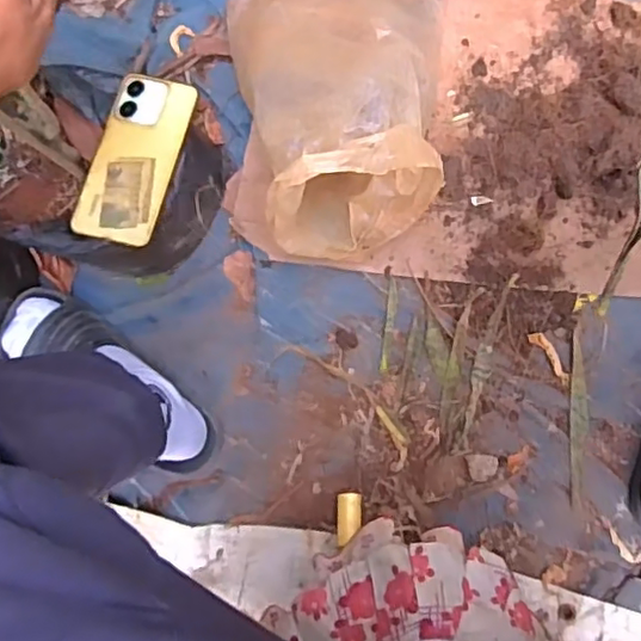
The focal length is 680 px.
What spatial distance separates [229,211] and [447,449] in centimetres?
36.3

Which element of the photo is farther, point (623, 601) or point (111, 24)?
point (111, 24)

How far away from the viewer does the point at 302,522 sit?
788mm

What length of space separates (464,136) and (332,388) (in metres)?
0.330

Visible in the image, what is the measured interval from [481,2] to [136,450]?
625 millimetres

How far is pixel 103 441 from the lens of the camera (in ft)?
1.737

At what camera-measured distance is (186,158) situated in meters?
0.678

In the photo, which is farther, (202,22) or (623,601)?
(202,22)

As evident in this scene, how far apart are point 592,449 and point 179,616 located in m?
0.519

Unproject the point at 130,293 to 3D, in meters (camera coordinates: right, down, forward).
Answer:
(-0.214, -0.034, 0.807)

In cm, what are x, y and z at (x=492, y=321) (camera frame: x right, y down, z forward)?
(19.7, 0.1, 77.2)

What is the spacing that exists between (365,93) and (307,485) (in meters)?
0.435

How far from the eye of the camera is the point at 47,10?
356 mm

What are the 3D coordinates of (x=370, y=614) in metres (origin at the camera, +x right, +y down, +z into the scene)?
(0.043, 0.231, 0.579)

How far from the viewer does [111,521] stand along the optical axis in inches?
16.60

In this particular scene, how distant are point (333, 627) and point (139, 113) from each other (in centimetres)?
48.9

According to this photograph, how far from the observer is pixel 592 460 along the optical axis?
0.755m

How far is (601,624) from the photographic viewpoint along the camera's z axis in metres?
0.729

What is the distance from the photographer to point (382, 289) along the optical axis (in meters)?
0.785

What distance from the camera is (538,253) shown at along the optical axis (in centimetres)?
76.5
